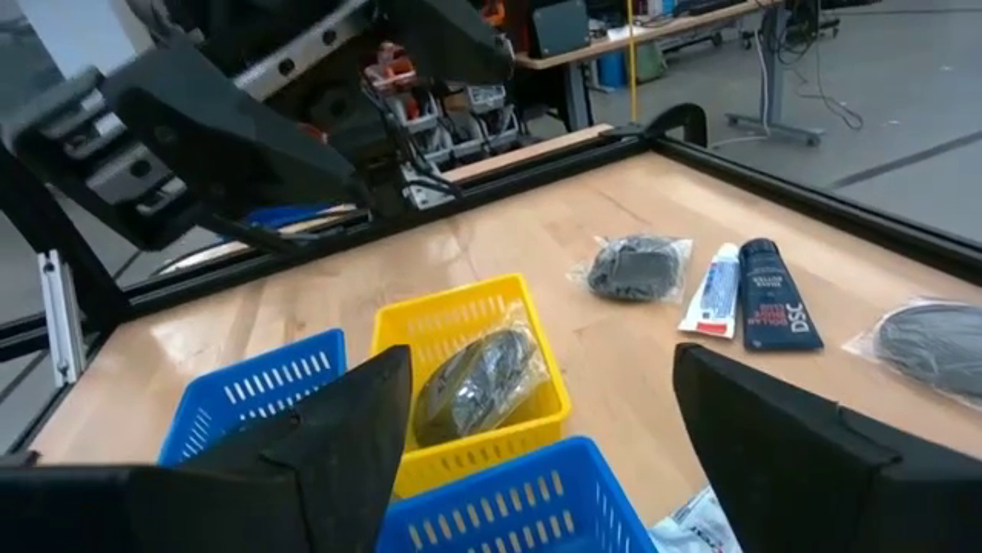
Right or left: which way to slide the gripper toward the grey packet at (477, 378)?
Hmm, left.

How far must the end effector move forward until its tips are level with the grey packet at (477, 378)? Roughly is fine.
Looks like 17 centimeters.

